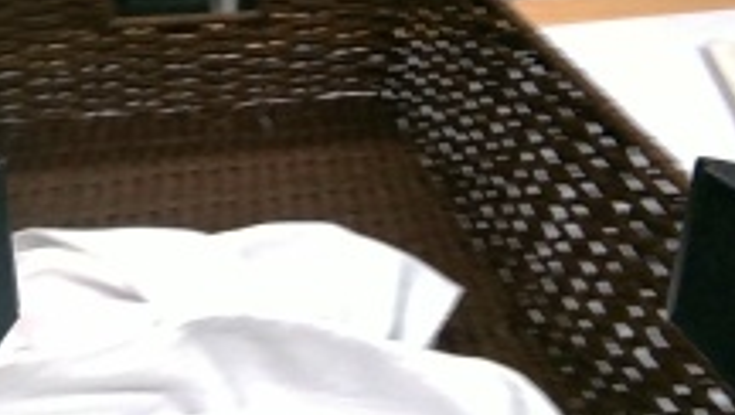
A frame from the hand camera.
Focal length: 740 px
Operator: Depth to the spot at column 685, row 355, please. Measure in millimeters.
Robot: 247 millimeters
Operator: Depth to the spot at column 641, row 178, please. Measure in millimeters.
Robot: 258 millimeters
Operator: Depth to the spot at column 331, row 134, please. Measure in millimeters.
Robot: 425 millimeters
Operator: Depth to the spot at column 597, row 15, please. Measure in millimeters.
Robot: 629 millimeters
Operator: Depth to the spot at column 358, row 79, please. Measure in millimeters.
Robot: 441 millimeters
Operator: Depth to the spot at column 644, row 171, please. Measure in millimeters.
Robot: 256 millimeters
